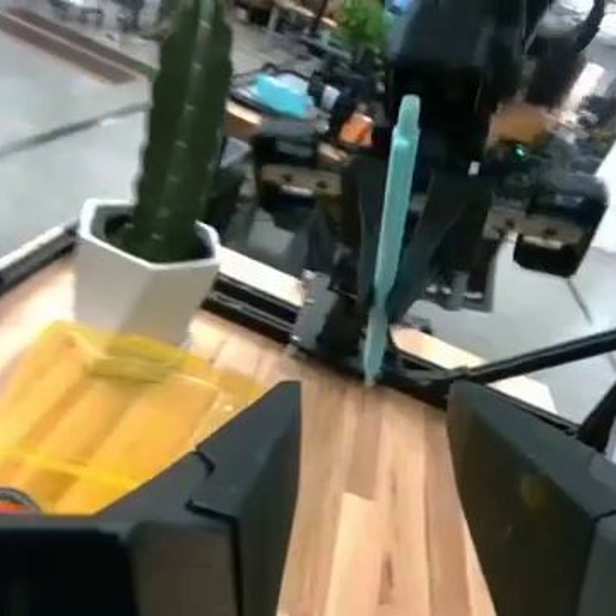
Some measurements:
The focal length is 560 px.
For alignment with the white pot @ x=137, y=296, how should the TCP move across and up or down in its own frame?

left 7.5 inches and down 4.1 inches

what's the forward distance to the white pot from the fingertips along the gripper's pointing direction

15.0 inches

